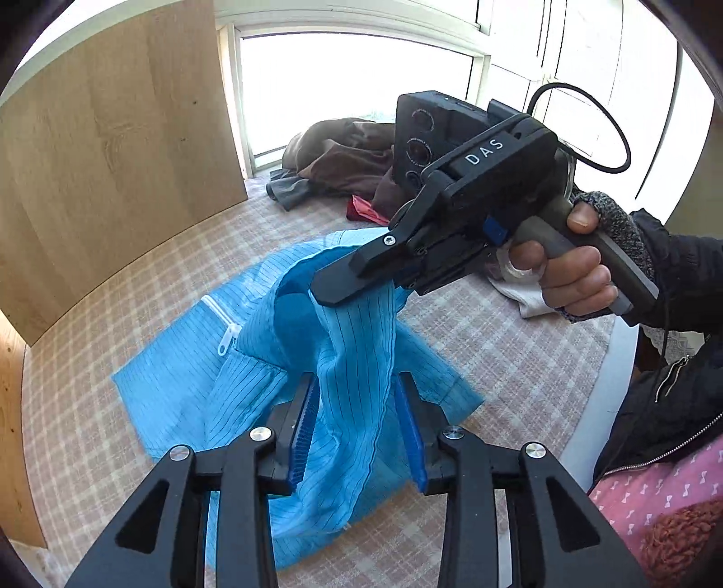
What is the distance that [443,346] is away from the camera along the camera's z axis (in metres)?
0.288

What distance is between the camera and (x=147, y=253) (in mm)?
363

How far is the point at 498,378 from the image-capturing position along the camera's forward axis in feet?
0.867

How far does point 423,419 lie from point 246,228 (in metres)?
0.397

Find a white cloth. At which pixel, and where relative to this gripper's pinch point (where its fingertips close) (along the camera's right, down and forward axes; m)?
(524, 298), offset (0.212, -0.044, 0.182)

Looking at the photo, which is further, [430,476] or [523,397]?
[523,397]

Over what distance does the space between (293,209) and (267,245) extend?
93 mm

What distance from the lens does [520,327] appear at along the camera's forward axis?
305 millimetres

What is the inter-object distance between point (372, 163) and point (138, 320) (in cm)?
41.7

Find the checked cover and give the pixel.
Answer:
(519, 362)

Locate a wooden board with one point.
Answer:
(113, 158)

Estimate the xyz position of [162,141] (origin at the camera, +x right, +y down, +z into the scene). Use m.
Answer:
(-0.302, -0.252, 0.293)

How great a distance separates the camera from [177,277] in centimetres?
33.3

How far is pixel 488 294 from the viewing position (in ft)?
1.098

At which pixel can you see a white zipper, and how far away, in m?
(228,337), 0.224 m

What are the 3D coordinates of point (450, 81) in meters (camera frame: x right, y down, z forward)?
(0.285, -0.697, 0.627)

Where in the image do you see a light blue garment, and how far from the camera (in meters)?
(180, 385), 0.202 meters

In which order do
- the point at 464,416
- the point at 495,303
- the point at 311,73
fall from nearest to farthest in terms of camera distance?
the point at 464,416 → the point at 495,303 → the point at 311,73

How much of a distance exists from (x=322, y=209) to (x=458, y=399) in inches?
13.60

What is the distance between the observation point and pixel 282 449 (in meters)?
0.076

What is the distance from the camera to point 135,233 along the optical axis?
0.328 metres

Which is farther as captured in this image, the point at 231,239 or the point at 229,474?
the point at 231,239
